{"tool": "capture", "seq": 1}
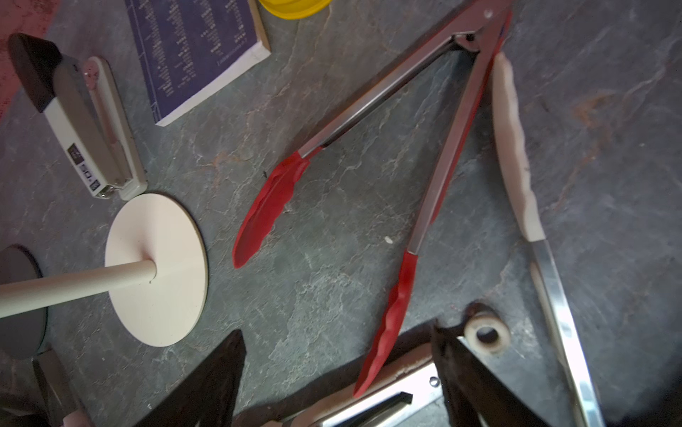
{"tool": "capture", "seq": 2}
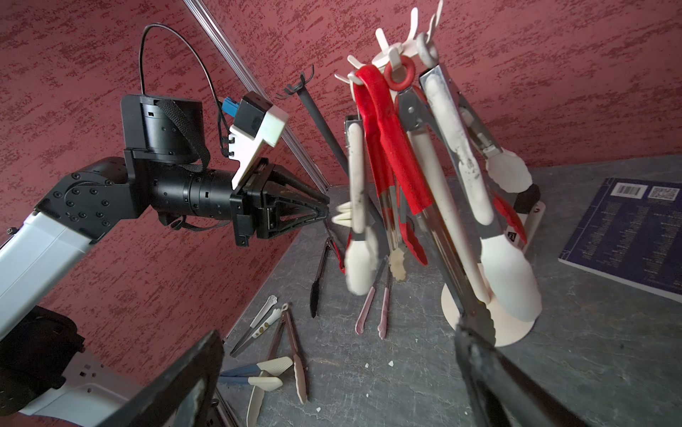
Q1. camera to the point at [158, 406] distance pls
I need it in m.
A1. ~0.064 m

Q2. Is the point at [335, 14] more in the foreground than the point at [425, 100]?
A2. no

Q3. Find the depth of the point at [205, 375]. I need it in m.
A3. ~0.085 m

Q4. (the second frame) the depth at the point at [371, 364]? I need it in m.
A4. ~0.447 m

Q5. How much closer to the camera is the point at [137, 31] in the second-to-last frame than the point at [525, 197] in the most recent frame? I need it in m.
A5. 0.206 m

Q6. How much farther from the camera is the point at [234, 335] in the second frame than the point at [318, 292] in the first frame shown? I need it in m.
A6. 0.530 m

